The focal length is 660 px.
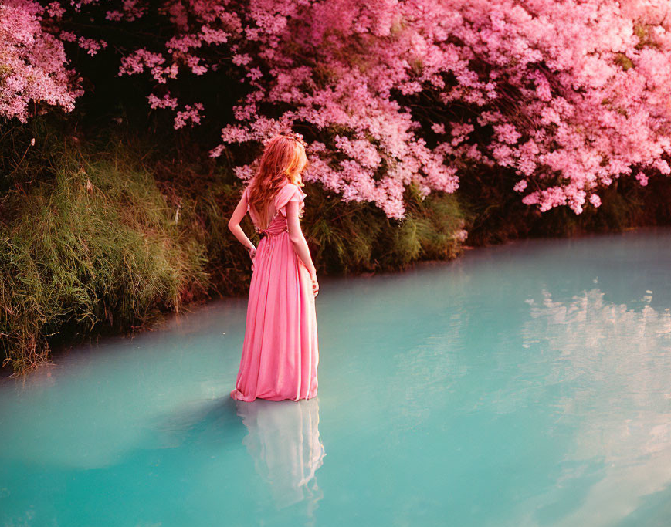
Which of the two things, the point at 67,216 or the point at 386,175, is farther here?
the point at 386,175

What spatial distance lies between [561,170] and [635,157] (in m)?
0.95

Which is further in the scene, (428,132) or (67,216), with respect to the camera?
(428,132)

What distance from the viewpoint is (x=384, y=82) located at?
25.3ft

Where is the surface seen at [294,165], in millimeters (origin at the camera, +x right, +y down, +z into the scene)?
(-243, -581, 3887)

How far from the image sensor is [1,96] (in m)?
5.47

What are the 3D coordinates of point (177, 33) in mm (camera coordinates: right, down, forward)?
(-1797, -2625, 7489)

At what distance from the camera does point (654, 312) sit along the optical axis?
615 centimetres

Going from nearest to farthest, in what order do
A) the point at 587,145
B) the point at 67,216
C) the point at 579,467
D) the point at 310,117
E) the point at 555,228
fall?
the point at 579,467 → the point at 67,216 → the point at 310,117 → the point at 587,145 → the point at 555,228

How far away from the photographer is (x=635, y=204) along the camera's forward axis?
39.4 ft

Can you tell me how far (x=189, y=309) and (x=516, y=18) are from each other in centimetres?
530

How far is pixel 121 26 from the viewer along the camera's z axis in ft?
25.3

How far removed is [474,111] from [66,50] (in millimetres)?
5490

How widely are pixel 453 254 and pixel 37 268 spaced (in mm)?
5757

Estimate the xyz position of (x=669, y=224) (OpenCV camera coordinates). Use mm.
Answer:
(6352, -735, 12482)

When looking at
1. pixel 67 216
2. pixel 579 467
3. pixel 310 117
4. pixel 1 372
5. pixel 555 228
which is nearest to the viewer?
pixel 579 467

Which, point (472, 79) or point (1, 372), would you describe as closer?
point (1, 372)

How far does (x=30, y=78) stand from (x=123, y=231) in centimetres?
150

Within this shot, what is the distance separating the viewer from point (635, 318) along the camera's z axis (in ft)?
19.5

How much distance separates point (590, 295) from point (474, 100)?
128 inches

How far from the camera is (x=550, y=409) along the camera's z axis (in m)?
3.90

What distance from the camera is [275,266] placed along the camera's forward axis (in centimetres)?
402

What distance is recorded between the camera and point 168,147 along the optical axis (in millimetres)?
7633
